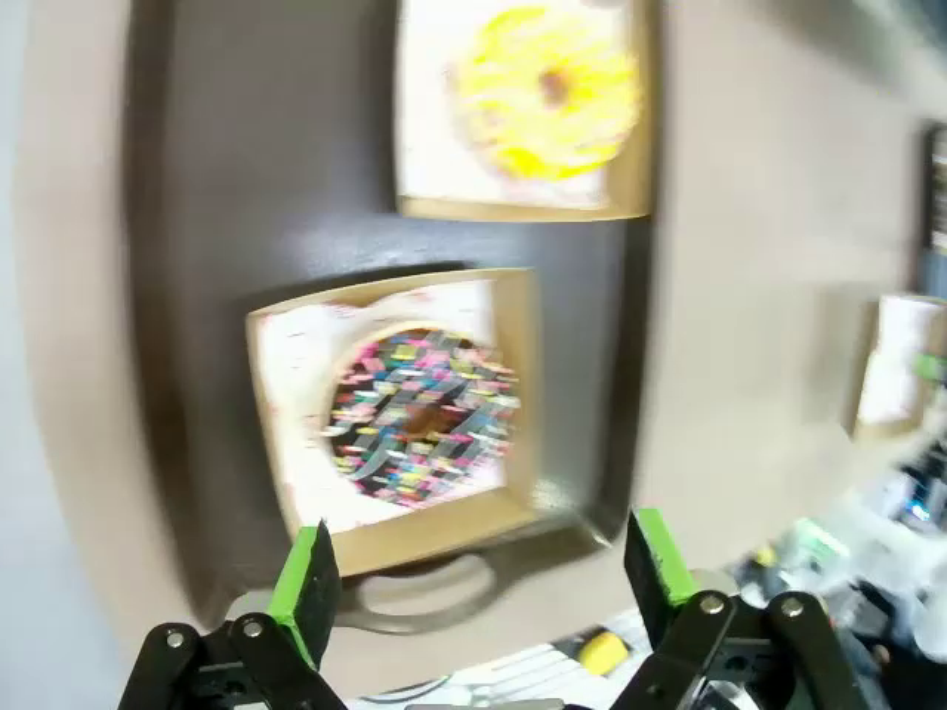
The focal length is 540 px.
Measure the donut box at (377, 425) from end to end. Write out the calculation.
True span ≈ 13.9 cm
Endpoints: (267, 445), (538, 397)
Span in the image = √((538 − 267)² + (445 − 397)²) = 275 px
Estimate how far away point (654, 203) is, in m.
0.29
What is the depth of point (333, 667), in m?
0.32
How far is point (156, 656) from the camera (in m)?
0.08
